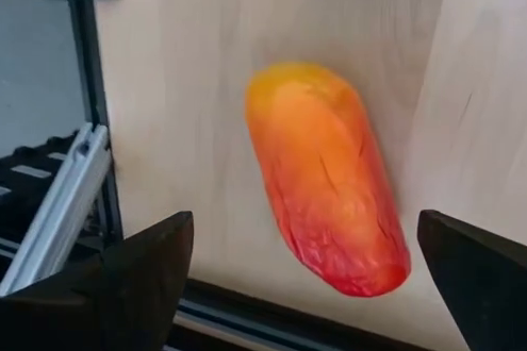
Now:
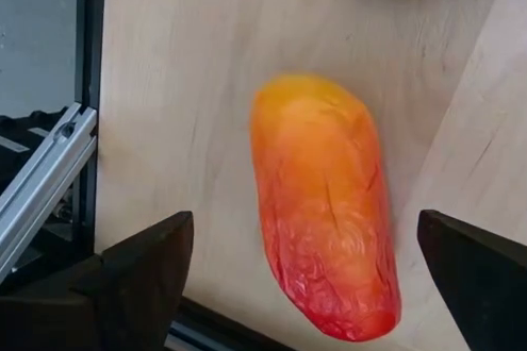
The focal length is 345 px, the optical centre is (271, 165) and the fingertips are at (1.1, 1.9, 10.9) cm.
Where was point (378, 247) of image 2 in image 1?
[377, 206]
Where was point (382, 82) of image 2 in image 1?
[361, 57]
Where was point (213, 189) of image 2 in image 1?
[224, 181]
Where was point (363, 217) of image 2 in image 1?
[360, 181]
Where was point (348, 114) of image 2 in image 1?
[332, 92]
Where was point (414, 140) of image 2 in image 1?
[399, 104]
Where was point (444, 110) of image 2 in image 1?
[423, 71]
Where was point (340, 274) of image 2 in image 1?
[347, 236]
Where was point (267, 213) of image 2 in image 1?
[274, 193]
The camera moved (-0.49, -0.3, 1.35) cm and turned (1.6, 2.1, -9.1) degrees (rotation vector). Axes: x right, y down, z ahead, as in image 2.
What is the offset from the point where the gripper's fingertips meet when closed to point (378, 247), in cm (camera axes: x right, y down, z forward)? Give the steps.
In image 1: (377, 206)
Lens distortion: small
Without the rotation = (377, 206) rotated by (-1.6, -2.1, 9.1) degrees = (355, 230)
Shift in x = 355 − 378 = -23 px
Pixels from centre = 355 − 271 = 84 px
Depth = (focal length × move right − pixels from centre × move ahead) ÷ shift = (345 × (-0.49) − 84 × 1.35) ÷ (-23) = (-169.05 − 113.4) ÷ (-23) = -282.45 ÷ (-23) = 12.3 cm
Right of the camera = (x − centre x) × depth ÷ focal length = (378 − 271) × 12.3 ÷ 345 = 3.8 cm
Down from the camera = (y − centre y) × depth ÷ focal length = (247 − 165) × 12.3 ÷ 345 = 2.9 cm
From the fingertips = (right, down, depth) − fingertips = (3.8, 2.9, 12.3) − (1.1, 1.9, 10.9) = (2.7, 1.0, 1.4) cm
Would closing now pinch that exact spot? maybe
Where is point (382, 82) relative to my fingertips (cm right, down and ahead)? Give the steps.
In image 1: (361, 57)
Lens distortion: small
Without the rotation = (361, 57) rotated by (-1.6, -2.1, 9.1) degrees = (362, 83)
Shift in x = 362 − 382 = -20 px
Pixels from centre = 362 − 271 = 91 px
Depth = (focal length × move right − pixels from centre × move ahead) ÷ shift = (345 × (-0.49) − 91 × 1.35) ÷ (-20) = (-169.05 − 122.85) ÷ (-20) = -291.9 ÷ (-20) = 14.6 cm
Right of the camera = (x − centre x) × depth ÷ focal length = (382 − 271) × 14.6 ÷ 345 = 4.7 cm
Down from the camera = (y − centre y) × depth ÷ focal length = (82 − 165) × 14.6 ÷ 345 = -3.5 cm
From the fingertips = (right, down, depth) − fingertips = (4.7, -3.5, 14.6) − (1.1, 1.9, 10.9) = (3.6, -5.4, 3.7) cm
Would closing now pinch that exact spot? no
